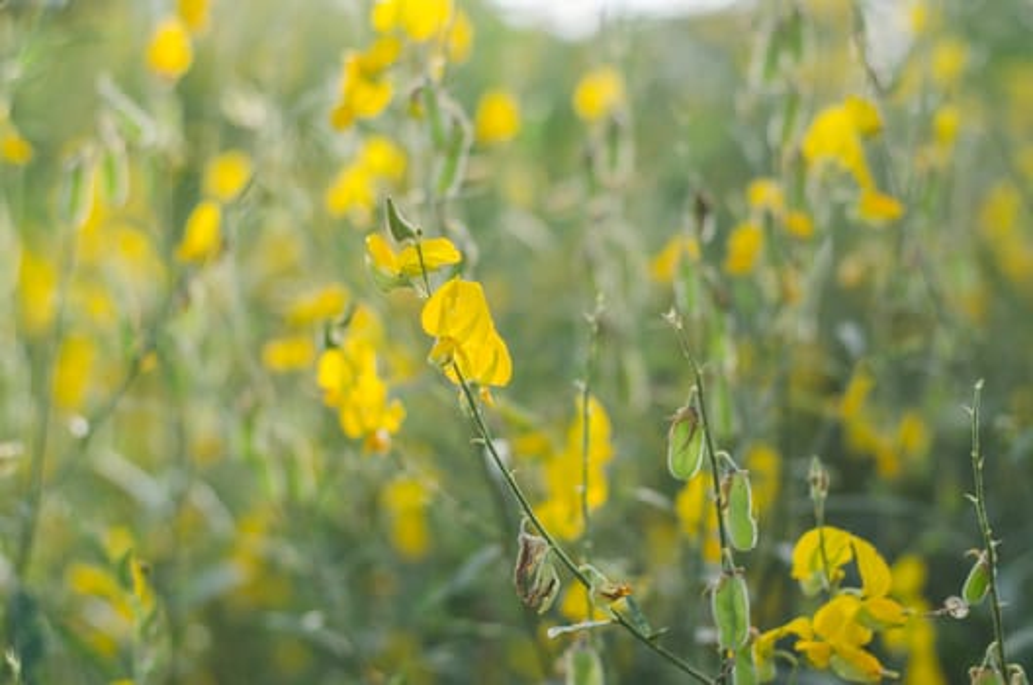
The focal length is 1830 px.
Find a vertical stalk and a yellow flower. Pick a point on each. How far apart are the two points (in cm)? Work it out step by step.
Vertical stalk: at (987, 533), depth ≈ 56.8 cm
Yellow flower: at (359, 392), depth ≈ 70.5 cm
Offset across the image ≈ 21.0 cm
Depth offset = 70.5 − 56.8 = 13.7 cm
Total distance = √(offset across the image² + depth offset²) = √(21.0² + 13.7²) = 25.1 cm
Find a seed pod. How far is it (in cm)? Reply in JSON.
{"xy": [535, 572], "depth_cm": 59.0}
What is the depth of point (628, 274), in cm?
90.9
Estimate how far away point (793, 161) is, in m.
0.83
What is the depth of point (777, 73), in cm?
81.9
